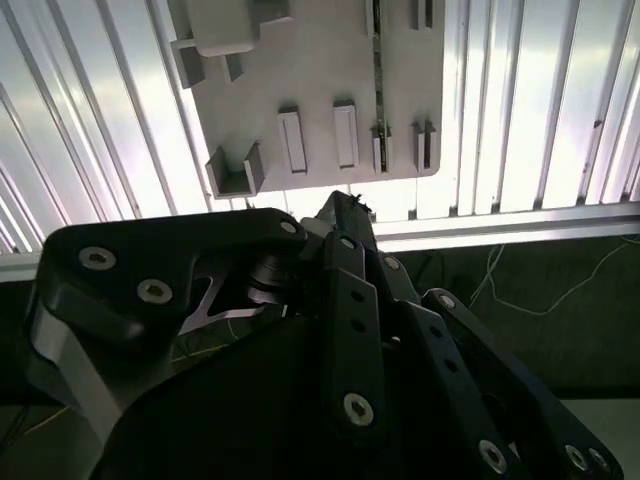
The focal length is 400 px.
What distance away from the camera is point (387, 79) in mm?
319

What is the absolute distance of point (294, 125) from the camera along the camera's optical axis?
33.4cm

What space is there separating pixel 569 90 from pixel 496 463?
355mm

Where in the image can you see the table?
(520, 99)

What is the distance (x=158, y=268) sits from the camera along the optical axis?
7.8cm

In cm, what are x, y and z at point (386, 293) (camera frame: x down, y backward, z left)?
(1.6, -11.2, -1.9)

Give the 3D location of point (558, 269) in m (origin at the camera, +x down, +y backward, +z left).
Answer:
(0.113, -1.401, -0.857)

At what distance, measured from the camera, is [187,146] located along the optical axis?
365mm

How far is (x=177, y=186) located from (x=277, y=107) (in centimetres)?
13.2

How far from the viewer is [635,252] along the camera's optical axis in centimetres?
133.9

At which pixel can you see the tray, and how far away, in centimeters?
[320,60], 31.4 centimeters

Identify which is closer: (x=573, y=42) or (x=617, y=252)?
(x=573, y=42)

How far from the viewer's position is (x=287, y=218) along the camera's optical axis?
0.381 ft

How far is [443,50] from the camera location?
12.09 inches

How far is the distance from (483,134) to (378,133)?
9.6 cm

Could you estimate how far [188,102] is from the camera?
0.345 meters

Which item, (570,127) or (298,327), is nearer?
(298,327)

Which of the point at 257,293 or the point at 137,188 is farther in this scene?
the point at 137,188

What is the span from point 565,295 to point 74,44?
5.375 feet
